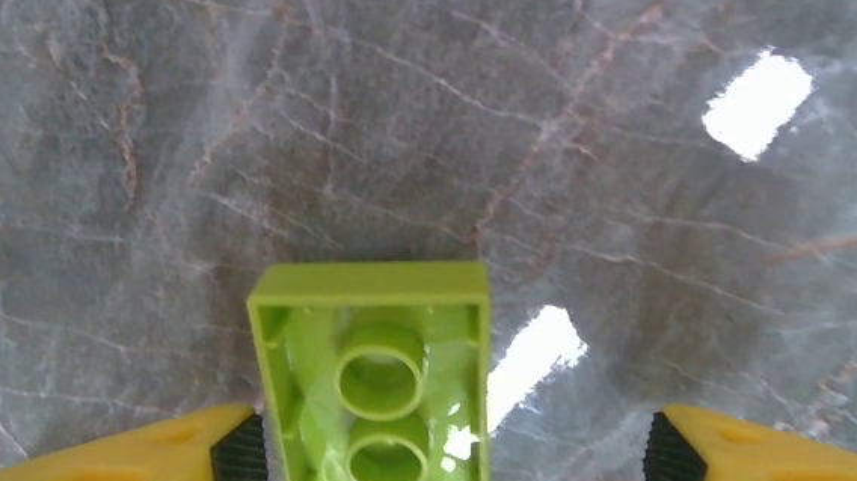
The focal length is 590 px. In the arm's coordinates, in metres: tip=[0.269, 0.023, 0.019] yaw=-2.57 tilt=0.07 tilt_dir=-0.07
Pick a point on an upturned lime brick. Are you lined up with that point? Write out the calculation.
Upturned lime brick: pixel (370, 425)
Spot straight below the gripper: (455, 430)
Offset right in the picture ≈ -0.013 m
Offset up in the picture ≈ 0.005 m
Picture right, in the arm's axes = (cos(yaw), sin(yaw)) = (cos(-2.57), sin(-2.57)) = (-0.841, -0.541)
Picture up, in the arm's axes = (-sin(yaw), cos(yaw)) = (0.541, -0.841)
Move = offset right · picture right + offset up · picture up = -0.013 · (-0.841, -0.541) + 0.005 · (0.541, -0.841) = (0.014, 0.003) m
Goal = tip + move = (0.269, 0.023) + (0.014, 0.003) = (0.283, 0.026) m
Distance to move = √(0.014² + 0.003²) = 0.014 m
Lined up (within 0.02 m)? 0.014 < 0.02, so yes
